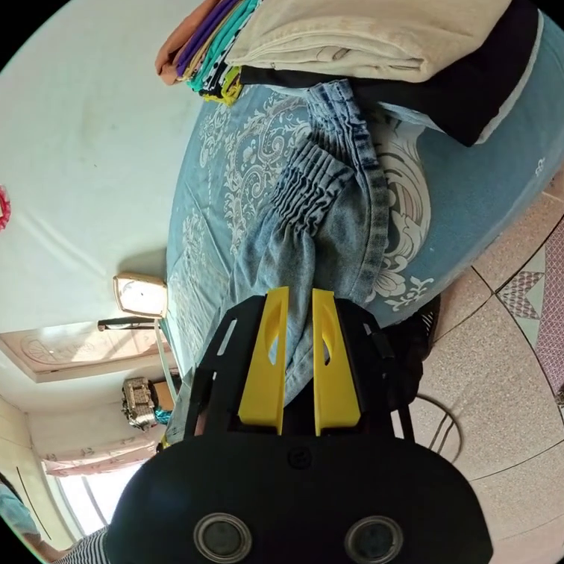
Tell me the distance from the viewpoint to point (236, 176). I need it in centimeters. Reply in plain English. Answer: Point (236, 176) appears at a camera distance of 39.8 centimeters.
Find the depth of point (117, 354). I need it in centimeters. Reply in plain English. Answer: Along the camera's viewing axis, point (117, 354) is 179.4 centimeters out.
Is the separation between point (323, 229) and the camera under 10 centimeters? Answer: No
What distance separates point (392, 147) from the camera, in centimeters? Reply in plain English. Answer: Seen from the camera, point (392, 147) lies at a depth of 15.0 centimeters.
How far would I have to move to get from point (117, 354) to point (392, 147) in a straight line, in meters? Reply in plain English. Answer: Going straight from point (117, 354) to point (392, 147) covers 2.651 meters.
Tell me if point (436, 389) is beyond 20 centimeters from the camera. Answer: Yes
